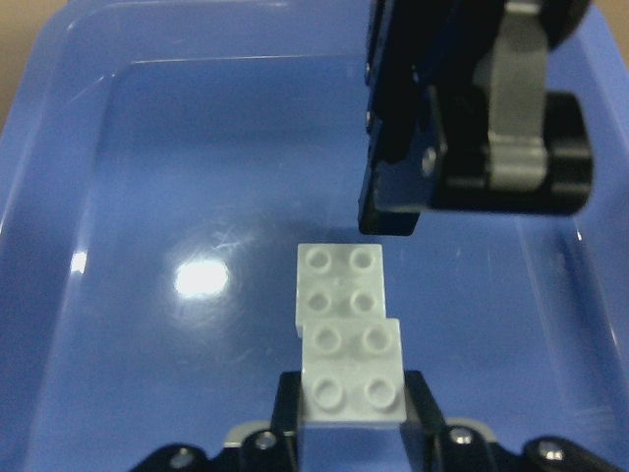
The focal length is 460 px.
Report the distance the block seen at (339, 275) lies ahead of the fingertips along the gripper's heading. 1.0cm from the fingertips.
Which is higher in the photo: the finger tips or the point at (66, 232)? In the photo, the point at (66, 232) appears higher than the finger tips.
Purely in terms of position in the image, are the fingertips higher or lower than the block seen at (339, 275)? In the image, the fingertips appear lower than the block seen at (339, 275).
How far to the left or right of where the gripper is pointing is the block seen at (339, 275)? For the block seen at (339, 275): 0.3cm to the left.
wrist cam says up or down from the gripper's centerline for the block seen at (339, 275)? Direction: up.
